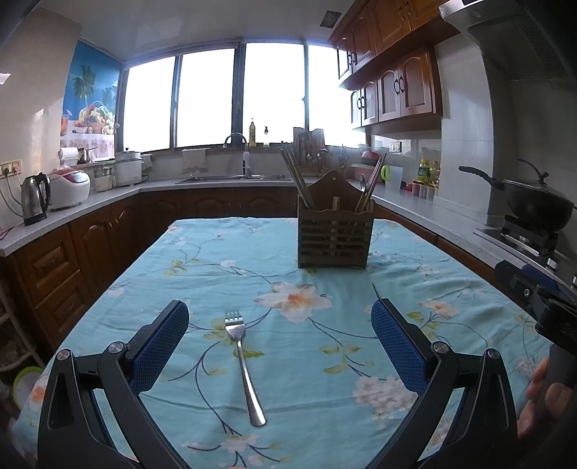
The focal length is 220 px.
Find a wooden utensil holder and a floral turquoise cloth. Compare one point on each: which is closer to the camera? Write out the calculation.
Wooden utensil holder: pixel (333, 238), depth ≈ 41.1 cm
Floral turquoise cloth: pixel (333, 396), depth ≈ 17.0 cm
Compare the depths: 17.0 < 41.1
Closer: floral turquoise cloth
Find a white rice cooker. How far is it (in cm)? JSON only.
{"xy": [129, 162], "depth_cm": 148.9}
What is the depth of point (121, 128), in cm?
175.0
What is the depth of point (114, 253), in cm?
107.2
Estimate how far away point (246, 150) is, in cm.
171.1
